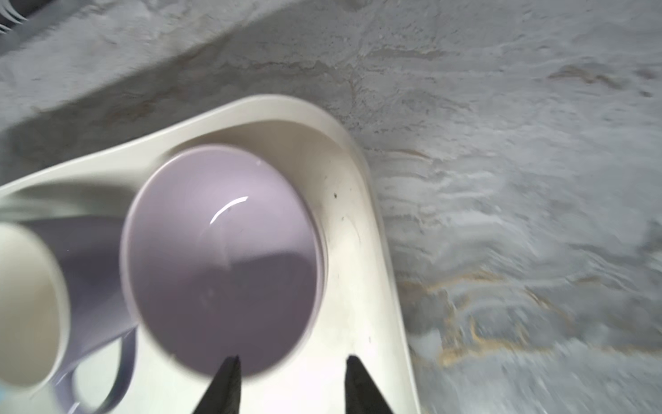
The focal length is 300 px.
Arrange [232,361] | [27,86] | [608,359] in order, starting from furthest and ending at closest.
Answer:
[27,86] → [608,359] → [232,361]

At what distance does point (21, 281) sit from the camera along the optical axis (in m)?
0.16

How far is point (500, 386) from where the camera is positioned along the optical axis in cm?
19.6

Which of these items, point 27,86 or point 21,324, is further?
point 27,86

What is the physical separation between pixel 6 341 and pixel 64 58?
0.22 m

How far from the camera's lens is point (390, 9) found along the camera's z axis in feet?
0.65

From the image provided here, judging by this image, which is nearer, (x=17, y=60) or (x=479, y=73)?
(x=479, y=73)

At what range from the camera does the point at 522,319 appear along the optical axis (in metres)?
0.19

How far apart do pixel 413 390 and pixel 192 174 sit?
0.18 metres

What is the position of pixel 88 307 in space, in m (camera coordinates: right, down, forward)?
(-0.135, 0.052, 0.151)

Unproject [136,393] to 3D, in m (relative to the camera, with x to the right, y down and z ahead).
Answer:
(-0.160, 0.143, 0.230)

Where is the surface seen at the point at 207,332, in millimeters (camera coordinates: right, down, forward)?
(-73, 69, 170)

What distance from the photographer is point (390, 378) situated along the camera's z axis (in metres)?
0.20

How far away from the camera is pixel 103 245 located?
0.17m

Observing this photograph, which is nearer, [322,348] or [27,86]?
[322,348]

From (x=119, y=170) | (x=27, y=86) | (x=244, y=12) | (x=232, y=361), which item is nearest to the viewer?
(x=232, y=361)

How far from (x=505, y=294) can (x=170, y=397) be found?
0.816ft

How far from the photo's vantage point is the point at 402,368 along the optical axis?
200 mm

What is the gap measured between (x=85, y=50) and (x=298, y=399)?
314 millimetres

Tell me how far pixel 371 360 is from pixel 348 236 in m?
0.08

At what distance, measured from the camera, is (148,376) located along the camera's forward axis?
0.748 feet

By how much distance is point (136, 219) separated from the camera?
158 mm

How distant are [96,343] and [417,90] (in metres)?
0.24
